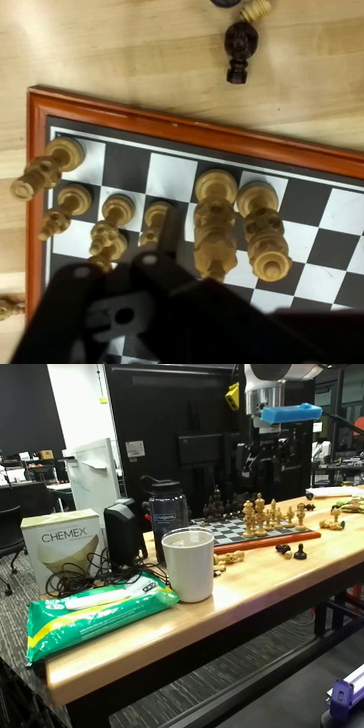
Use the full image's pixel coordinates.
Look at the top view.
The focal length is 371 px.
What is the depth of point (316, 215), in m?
0.329
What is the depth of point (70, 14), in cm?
29.0
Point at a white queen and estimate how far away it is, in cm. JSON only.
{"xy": [269, 233], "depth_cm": 24.8}
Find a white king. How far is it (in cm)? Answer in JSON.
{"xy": [215, 223], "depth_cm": 24.7}
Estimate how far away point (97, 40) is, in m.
0.296
